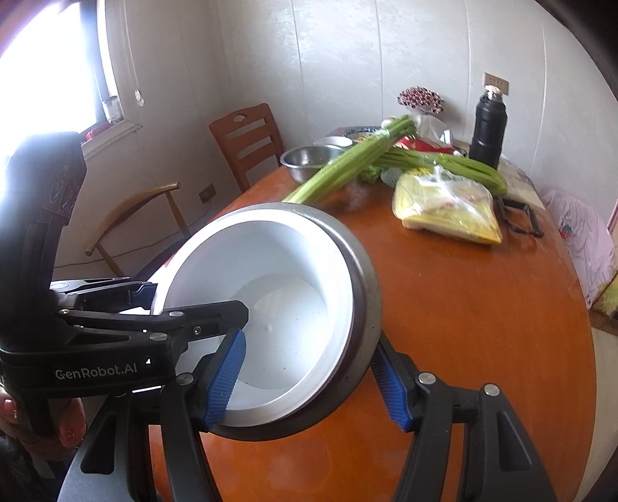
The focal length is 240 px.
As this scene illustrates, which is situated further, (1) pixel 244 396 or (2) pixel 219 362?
(1) pixel 244 396

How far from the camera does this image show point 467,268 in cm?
32.0

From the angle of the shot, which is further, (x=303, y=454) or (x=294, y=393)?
(x=303, y=454)

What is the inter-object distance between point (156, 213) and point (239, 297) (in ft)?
3.432

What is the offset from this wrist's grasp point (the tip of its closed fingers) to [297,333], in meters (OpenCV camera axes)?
(-0.006, 0.000, 0.003)

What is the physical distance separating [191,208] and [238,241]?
1207 millimetres

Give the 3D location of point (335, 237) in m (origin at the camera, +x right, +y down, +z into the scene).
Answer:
(0.014, -0.016, 0.116)

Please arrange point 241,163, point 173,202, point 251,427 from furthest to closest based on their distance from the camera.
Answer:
point 241,163, point 173,202, point 251,427

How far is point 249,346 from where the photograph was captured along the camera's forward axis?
0.450ft

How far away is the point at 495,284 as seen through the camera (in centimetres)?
29.0

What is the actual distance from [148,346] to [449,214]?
423mm

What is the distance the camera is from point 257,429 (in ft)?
0.265

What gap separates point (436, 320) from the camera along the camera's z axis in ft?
0.889

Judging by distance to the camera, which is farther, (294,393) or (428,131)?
(428,131)

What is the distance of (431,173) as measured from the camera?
0.427m

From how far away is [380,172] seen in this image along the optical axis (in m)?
0.509

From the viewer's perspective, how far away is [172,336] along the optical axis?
8.6 centimetres

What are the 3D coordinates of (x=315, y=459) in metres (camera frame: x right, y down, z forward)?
(0.009, 0.188, 0.180)

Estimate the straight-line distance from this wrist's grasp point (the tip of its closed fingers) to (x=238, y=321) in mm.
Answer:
41

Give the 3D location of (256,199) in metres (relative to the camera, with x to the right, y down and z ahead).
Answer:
(-0.116, -0.164, 0.527)

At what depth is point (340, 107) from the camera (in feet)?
3.106

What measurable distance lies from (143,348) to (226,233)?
0.082 metres

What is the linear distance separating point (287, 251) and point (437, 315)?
242 millimetres

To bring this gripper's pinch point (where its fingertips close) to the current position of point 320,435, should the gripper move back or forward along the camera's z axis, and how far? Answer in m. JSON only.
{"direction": "forward", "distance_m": 0.068}

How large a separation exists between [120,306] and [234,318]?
0.288 feet

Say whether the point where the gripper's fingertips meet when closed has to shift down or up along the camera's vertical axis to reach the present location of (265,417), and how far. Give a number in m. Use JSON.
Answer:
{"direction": "down", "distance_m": 0.020}

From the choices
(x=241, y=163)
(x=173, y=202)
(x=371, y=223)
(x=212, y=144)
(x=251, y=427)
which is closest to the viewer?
(x=251, y=427)
